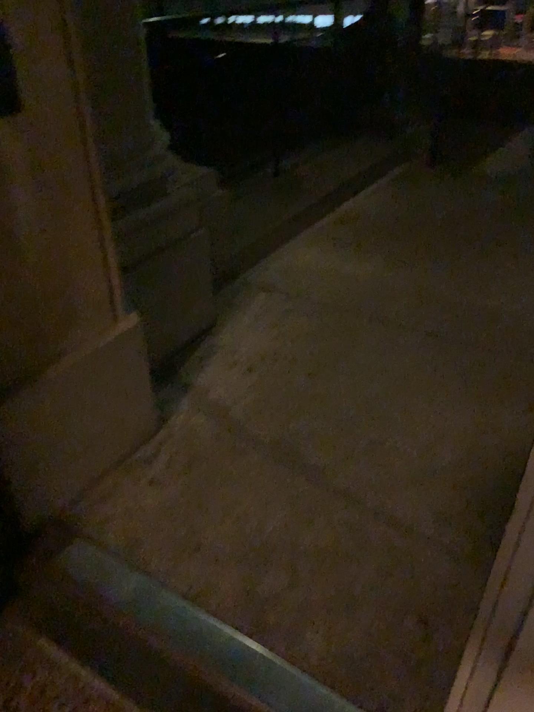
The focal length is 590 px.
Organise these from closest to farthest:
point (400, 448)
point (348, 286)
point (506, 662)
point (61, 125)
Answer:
point (506, 662)
point (61, 125)
point (400, 448)
point (348, 286)

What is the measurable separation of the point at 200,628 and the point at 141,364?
0.86m

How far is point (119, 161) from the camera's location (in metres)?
2.09

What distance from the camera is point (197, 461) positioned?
6.62ft

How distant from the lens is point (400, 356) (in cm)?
254

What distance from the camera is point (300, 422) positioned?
7.19 ft

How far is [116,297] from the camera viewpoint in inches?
71.7

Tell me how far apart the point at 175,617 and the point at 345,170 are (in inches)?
141

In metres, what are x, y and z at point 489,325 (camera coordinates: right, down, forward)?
(1.04, -0.11, 2.74)

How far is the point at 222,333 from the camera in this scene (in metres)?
2.70

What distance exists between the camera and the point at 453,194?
428 centimetres

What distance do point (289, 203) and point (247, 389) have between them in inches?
70.7

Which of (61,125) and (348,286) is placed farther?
(348,286)

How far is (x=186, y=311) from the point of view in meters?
2.55

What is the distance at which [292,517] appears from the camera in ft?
5.93

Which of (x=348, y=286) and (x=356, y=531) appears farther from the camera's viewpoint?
(x=348, y=286)

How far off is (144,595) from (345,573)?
543 mm

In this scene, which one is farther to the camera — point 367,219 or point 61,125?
point 367,219

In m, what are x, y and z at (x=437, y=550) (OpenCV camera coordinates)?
(0.49, 0.58, 1.69)

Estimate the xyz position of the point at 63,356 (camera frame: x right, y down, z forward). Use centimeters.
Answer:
(-57, 2, 167)

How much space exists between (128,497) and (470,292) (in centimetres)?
202

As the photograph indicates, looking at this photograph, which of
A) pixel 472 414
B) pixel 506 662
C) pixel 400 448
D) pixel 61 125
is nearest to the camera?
pixel 506 662

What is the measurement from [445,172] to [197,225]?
287 centimetres
